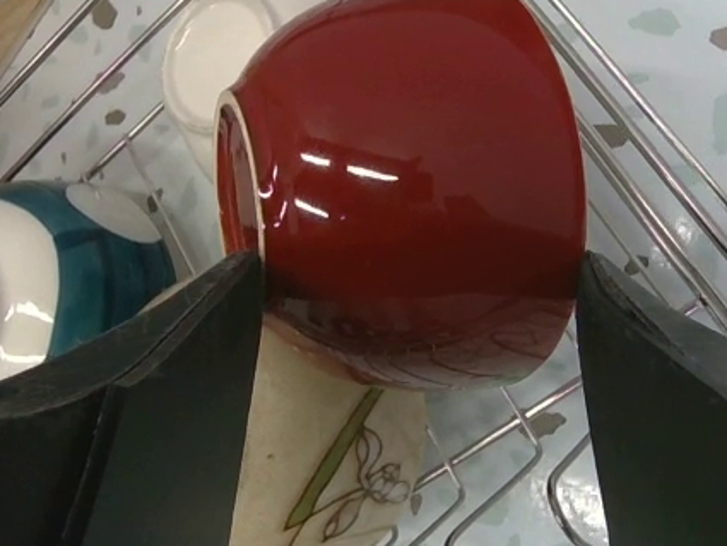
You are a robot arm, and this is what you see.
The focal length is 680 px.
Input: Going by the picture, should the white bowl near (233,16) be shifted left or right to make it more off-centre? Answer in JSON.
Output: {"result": "left"}
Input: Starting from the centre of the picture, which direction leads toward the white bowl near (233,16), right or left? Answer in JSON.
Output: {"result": "left"}
